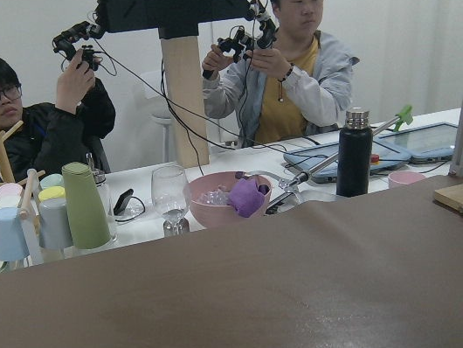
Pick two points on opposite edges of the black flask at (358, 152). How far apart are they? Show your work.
Real size ≈ 6.6 cm
Opposite edges: (339, 151), (370, 153)
Apparent size = √((370 - 339)² + (153 - 151)²) = 31 px
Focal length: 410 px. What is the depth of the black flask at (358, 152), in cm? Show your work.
Depth = focal length · real size / apparent size = 410 · 6.6 / 31 = 87.3 cm
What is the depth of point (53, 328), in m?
0.533
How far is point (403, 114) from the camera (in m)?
1.283
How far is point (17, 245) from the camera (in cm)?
73.7
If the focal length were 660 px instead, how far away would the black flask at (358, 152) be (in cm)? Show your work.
Depth = focal length · real size / apparent size = 660 · 6.6 / 31 = 140.5 cm
